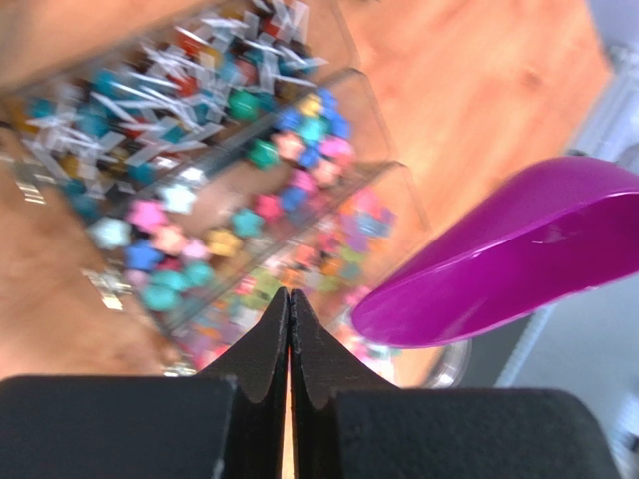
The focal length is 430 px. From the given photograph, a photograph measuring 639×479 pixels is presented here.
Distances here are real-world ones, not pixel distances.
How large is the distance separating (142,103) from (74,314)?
0.15 metres

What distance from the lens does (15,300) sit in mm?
267

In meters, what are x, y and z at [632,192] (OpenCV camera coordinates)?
(0.098, -0.015, 0.141)

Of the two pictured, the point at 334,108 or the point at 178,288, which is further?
the point at 334,108

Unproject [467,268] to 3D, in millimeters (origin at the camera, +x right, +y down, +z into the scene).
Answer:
(61, 12, 181)

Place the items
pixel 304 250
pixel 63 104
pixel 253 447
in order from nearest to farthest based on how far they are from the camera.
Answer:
pixel 253 447, pixel 63 104, pixel 304 250

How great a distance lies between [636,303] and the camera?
29.60 inches

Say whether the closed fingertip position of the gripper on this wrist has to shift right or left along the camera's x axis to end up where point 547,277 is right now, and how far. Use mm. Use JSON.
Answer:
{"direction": "right", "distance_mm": 102}

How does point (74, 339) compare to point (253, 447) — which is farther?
point (74, 339)

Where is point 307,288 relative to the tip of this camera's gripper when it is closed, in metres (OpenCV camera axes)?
(-0.001, 0.024, 0.232)

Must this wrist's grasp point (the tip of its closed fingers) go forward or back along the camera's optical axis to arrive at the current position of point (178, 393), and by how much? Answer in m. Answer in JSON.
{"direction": "back", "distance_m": 0.117}

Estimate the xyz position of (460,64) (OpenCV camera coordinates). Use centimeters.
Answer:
(15.2, -19.0, 47.7)

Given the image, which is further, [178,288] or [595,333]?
[595,333]

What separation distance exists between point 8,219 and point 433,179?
1.261 ft

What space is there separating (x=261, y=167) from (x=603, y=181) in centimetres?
24.6

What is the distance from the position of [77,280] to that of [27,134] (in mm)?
100

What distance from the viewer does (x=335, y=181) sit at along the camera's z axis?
1.249ft

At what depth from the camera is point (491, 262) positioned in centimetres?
18.1

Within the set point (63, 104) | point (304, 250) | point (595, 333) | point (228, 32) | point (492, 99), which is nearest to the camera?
point (63, 104)

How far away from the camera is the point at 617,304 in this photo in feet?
2.34

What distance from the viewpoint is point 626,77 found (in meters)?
0.67

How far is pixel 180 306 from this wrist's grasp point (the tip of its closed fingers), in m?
0.17

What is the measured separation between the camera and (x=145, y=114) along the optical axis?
0.29 metres

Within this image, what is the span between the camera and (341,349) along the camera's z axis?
0.09 meters

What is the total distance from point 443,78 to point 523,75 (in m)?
0.14

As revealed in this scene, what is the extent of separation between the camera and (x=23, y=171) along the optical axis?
248mm

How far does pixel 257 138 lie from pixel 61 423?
328 millimetres
